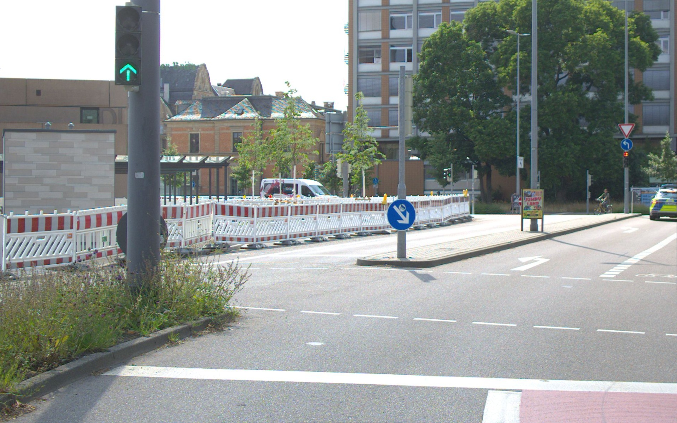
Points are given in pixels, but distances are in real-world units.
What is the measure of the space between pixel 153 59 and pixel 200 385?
448cm

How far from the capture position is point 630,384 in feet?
31.3

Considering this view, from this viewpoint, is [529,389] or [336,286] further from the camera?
[336,286]

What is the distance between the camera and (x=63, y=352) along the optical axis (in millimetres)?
9181

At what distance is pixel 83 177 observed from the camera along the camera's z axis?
30411mm

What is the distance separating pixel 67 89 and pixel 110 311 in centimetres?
5869

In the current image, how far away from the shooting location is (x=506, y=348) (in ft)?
37.9

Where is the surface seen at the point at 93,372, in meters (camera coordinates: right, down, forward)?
(-1.83, 1.24, 9.11)

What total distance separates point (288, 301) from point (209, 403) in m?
7.05

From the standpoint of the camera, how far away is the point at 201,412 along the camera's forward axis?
26.2ft

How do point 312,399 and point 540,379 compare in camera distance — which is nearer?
point 312,399

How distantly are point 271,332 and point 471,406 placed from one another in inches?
160

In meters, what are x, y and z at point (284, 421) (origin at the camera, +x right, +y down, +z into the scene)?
(-0.33, 1.35, 7.69)

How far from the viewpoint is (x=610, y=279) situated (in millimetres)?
19954

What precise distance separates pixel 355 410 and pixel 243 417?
775 mm

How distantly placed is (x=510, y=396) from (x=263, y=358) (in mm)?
2447

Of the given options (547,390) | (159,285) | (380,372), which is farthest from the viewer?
(159,285)

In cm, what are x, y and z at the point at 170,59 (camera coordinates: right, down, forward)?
(-172, -152, 1257)

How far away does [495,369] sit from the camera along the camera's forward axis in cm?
1013

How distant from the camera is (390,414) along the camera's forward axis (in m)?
8.05

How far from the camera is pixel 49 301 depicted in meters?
9.16

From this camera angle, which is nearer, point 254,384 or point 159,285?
point 254,384

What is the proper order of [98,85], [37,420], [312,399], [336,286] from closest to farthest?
[37,420] < [312,399] < [336,286] < [98,85]
